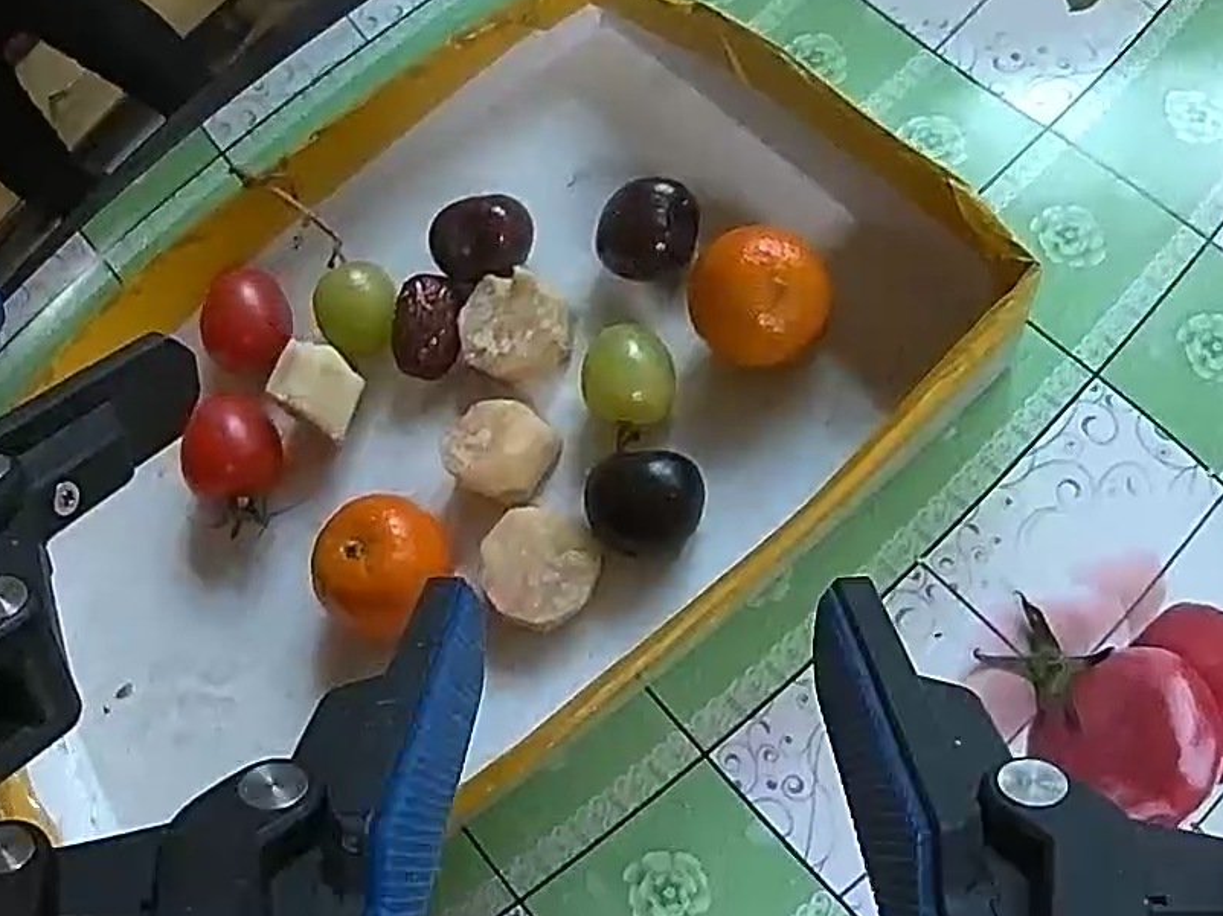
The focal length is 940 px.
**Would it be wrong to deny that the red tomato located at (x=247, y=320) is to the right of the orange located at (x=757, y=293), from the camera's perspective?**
No.

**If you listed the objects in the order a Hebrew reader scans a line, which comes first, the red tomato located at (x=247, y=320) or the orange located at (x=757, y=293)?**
The orange.

